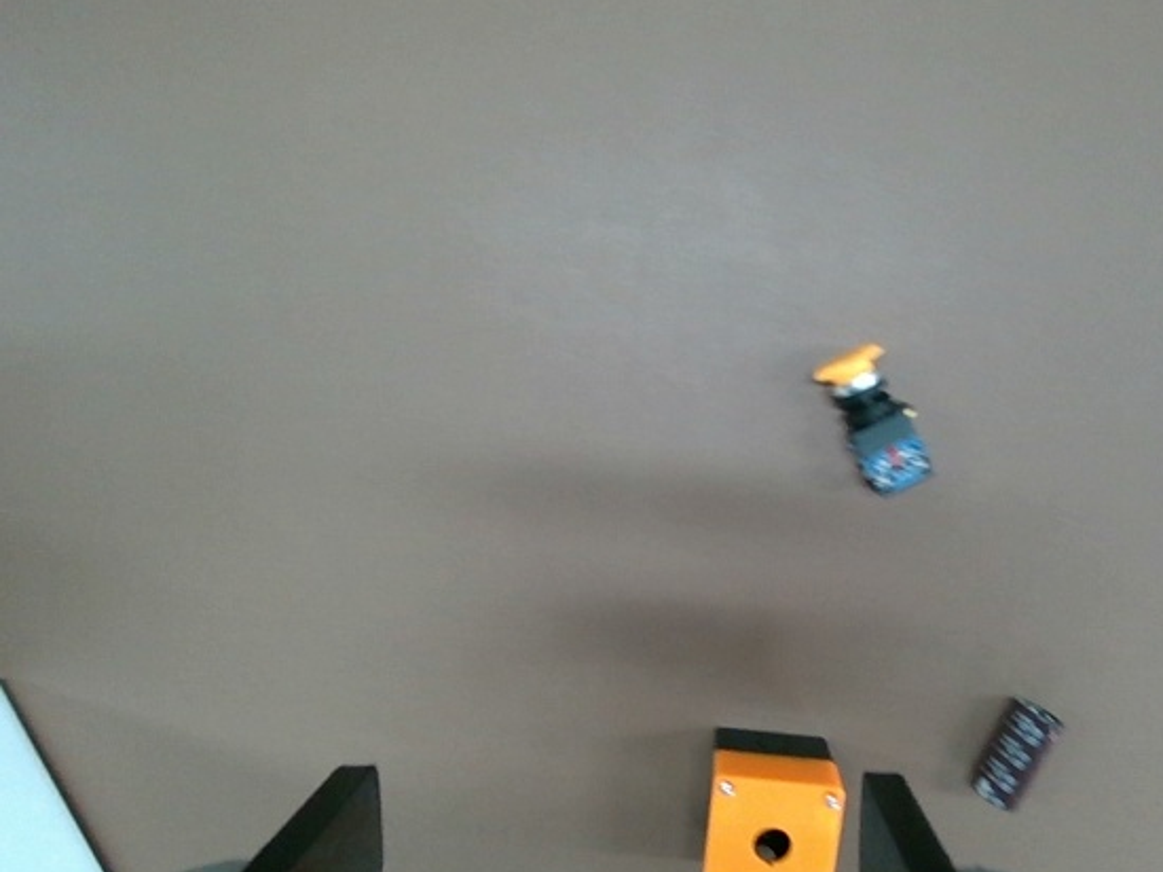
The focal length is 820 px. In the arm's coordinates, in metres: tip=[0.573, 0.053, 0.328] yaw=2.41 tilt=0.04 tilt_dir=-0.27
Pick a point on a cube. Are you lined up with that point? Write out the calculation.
Cube: at (774, 828)
Going straight down, the gripper lands at: (679, 520)
Gap right in the image ≈ 0.054 m
Gap up in the image ≈ -0.168 m
Image right, in the arm's axes = (cos(yaw), sin(yaw)) = (cos(2.41), sin(2.41)) = (-0.744, 0.668)
Image up, in the arm's axes = (-sin(yaw), cos(yaw)) = (-0.668, -0.744)
Move = gap right × image right + gap up × image up = 0.054 × (-0.744, 0.668) + (-0.168) × (-0.668, -0.744) = (0.072, 0.161) m
New position = tip + move = (0.573, 0.053) + (0.072, 0.161) = (0.645, 0.214) m
Distance to move = √(0.072² + 0.161²) = 0.176 m
Lined up (within 0.02 m)? 0.176 ≥ 0.02, so no
